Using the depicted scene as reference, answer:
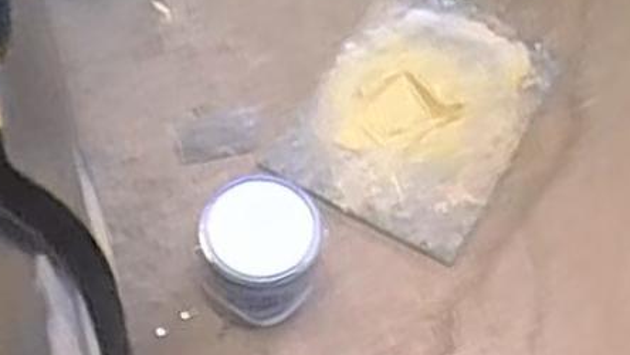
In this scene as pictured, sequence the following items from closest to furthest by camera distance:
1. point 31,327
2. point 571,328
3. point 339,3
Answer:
point 31,327 → point 571,328 → point 339,3

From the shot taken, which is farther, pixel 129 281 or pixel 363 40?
pixel 363 40

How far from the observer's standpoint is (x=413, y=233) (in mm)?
1504

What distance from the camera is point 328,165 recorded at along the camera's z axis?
156.8cm

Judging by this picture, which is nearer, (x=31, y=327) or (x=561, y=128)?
(x=31, y=327)

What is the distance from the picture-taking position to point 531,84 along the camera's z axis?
1.652m

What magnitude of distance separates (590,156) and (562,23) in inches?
10.50

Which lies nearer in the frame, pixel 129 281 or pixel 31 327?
pixel 31 327

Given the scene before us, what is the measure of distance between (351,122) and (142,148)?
0.322 metres

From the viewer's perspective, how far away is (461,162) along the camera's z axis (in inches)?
61.32

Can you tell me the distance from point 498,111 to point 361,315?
41.7 cm

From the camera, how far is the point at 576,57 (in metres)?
1.671

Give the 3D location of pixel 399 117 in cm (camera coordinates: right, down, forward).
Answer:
(13.4, -9.5, 160.4)

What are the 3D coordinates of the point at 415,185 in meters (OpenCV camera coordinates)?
(0.153, 0.012, 1.546)

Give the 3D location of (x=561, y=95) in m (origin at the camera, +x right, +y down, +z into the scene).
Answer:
(0.403, -0.134, 1.643)

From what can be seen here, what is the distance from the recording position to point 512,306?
1.430m

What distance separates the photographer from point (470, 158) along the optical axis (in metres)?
1.562

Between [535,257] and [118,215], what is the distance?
61.2 cm

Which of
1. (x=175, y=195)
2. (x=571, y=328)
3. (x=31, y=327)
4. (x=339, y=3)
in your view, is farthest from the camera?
(x=339, y=3)

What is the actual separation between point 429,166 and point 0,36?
104.7 centimetres

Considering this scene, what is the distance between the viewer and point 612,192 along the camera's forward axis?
1535mm

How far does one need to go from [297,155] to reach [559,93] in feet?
1.461

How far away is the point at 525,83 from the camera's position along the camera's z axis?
1651 millimetres
